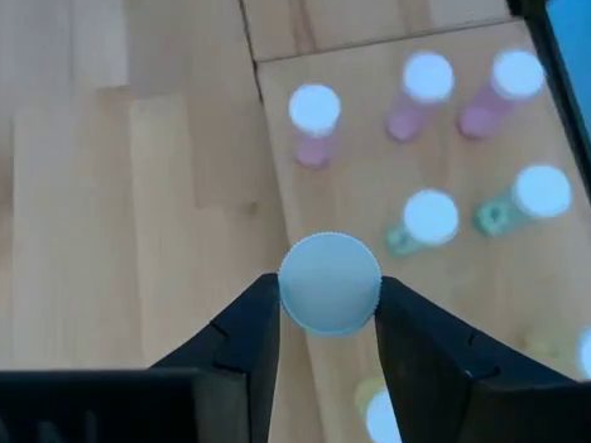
### From the viewpoint of this shot, is pixel column 86, row 155 under 400 mm away? Return JSON.
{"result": true}

### Answer this for the image: pixel column 332, row 178 closer to the camera than pixel column 119, row 87? Return JSON.
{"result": true}

### Find the depth of pixel column 227, row 316. Use millimetres. Return JSON.
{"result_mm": 79}

### Tell me the distance between the camera and pixel column 317, row 275. Use millimetres. Return JSON.
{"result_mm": 104}

